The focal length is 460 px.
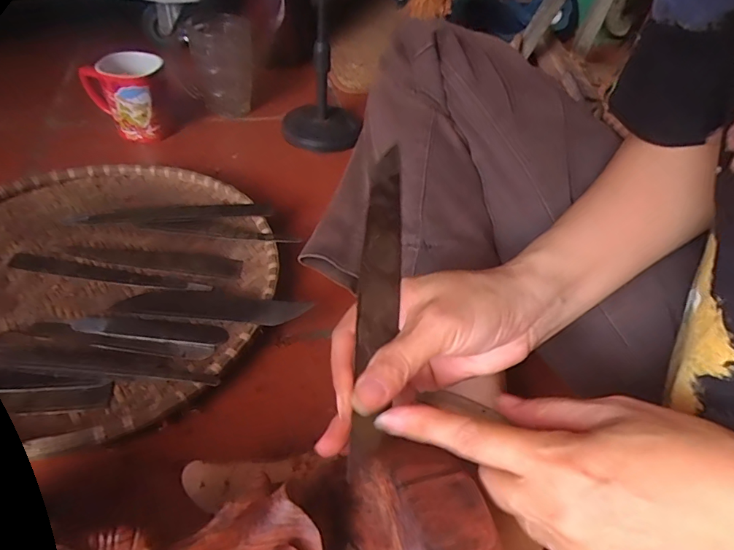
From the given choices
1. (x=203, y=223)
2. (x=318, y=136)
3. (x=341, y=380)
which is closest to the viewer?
(x=341, y=380)

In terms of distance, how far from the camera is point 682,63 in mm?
253

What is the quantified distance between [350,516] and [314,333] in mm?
214

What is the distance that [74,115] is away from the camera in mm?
685

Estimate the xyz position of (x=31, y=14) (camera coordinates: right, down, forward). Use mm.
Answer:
(-476, -370, 658)

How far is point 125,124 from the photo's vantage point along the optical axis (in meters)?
0.593

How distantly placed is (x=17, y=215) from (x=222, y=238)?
0.218 meters

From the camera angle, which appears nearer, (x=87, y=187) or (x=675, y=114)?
(x=675, y=114)

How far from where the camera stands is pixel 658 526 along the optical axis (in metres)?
0.172

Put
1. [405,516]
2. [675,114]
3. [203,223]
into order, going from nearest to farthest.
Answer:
[405,516]
[675,114]
[203,223]

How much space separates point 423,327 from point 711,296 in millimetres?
128

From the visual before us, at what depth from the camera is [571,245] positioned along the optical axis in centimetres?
26.1

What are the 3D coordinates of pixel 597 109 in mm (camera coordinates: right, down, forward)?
(369, -265, 740)

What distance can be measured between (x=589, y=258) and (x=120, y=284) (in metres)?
0.397

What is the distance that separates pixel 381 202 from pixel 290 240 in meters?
0.217

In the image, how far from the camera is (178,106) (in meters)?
0.682

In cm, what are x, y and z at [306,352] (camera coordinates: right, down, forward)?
(-5.3, 6.9, 40.9)

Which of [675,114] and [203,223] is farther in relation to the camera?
[203,223]

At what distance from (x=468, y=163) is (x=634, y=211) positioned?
150 mm

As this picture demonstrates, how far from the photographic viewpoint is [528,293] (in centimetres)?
24.9

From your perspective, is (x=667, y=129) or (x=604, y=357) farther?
(x=604, y=357)

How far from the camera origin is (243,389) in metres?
0.371

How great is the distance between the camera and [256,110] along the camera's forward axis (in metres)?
0.705
